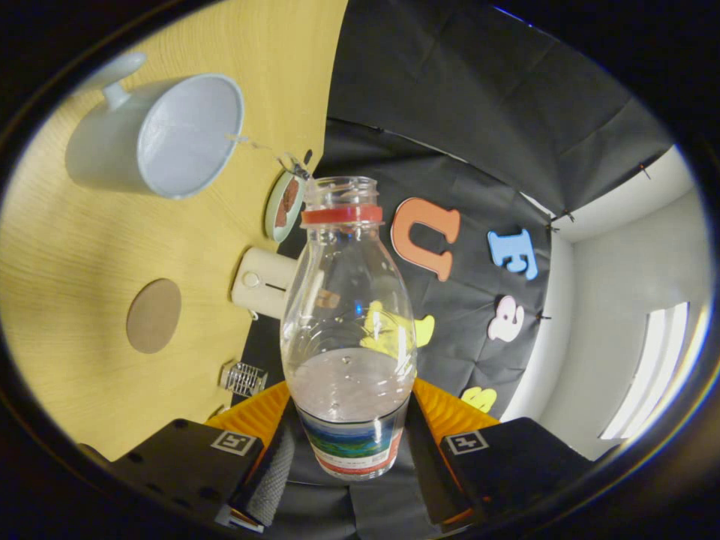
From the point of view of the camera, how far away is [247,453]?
0.05 meters

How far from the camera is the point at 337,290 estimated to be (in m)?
0.09

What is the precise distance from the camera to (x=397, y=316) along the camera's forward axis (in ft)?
0.30

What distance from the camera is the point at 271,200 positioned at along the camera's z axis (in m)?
0.46

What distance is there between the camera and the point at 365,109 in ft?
2.60

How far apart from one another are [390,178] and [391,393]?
0.96 meters

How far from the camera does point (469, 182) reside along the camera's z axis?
1.03 meters

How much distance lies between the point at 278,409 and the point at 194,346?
0.37 m

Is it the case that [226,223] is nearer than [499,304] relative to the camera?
Yes

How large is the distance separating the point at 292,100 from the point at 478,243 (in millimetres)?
995

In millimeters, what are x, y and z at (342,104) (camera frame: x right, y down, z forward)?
(-62, -765, 770)

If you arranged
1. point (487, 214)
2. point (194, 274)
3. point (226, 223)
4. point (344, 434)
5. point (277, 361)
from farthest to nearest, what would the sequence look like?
point (487, 214) → point (277, 361) → point (226, 223) → point (194, 274) → point (344, 434)

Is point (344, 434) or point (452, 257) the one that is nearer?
point (344, 434)

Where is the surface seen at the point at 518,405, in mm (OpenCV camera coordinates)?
(1268, 1194, 1337)

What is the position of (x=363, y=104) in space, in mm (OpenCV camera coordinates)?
(21, -759, 767)

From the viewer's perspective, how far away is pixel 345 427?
0.08m

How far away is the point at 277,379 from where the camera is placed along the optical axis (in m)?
0.71

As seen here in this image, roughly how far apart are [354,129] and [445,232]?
2.108 feet

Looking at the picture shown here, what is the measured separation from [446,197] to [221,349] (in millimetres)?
1052

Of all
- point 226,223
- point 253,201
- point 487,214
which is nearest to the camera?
point 226,223

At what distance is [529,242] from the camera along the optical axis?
119.9 cm

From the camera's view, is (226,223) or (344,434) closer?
(344,434)

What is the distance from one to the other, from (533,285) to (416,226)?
879 mm
